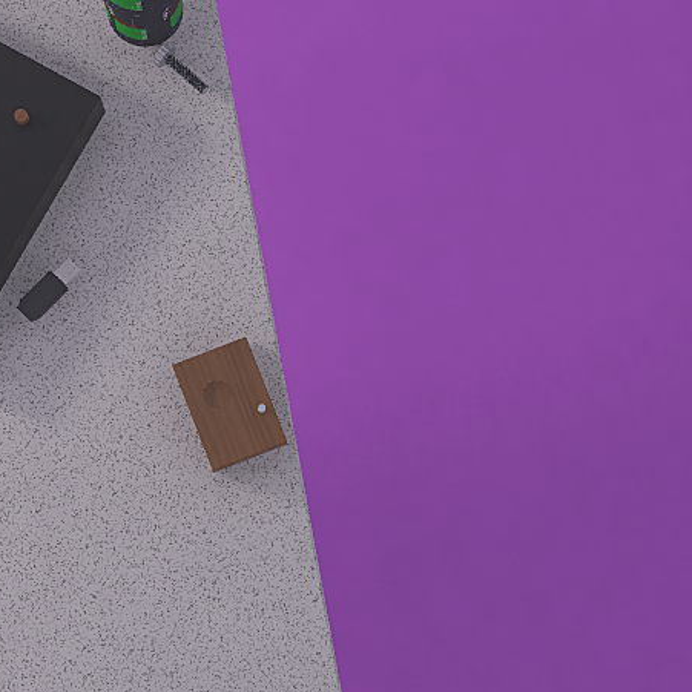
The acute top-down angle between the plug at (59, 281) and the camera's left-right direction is 46 degrees.
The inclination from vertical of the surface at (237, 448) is 89 degrees.
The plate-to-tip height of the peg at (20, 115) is 8 millimeters.
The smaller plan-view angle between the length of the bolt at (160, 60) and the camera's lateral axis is 41 degrees.
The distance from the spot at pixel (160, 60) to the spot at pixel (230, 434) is 263 millimeters.
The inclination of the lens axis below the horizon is 81 degrees.
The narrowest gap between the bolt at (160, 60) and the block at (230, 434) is 173 millimeters.
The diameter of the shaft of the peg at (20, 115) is 9 millimeters.
